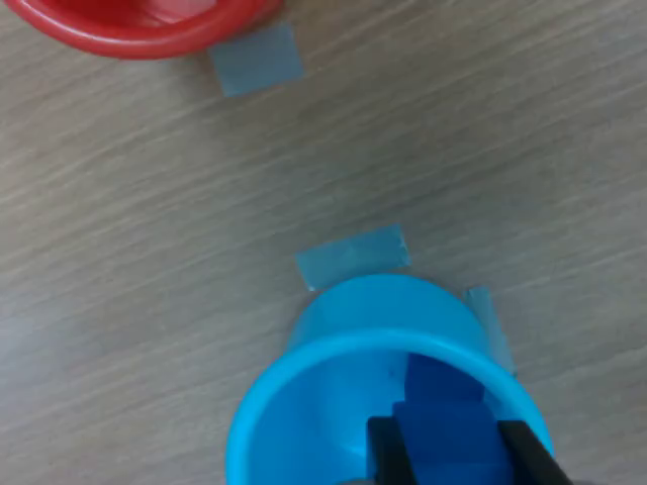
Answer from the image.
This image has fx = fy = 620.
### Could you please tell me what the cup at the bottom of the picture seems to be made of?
It seems to be made of plastic.

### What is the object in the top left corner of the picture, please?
Part of a round container, possibly a cup

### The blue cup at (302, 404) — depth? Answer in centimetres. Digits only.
25.0

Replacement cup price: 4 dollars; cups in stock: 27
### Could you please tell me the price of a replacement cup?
The price of a replacement cup is 4 dollars.

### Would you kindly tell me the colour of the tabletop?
Greyish brown

